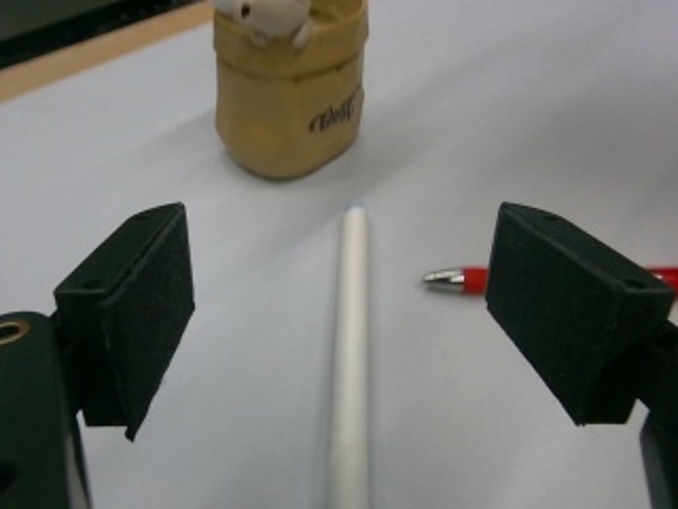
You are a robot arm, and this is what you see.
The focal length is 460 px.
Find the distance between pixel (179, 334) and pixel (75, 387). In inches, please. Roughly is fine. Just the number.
1

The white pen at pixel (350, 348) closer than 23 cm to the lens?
yep

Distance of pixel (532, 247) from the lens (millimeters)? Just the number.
95

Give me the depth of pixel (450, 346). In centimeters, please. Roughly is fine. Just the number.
19

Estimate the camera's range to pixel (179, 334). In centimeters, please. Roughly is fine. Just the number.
10

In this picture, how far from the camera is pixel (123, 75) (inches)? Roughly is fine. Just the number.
13

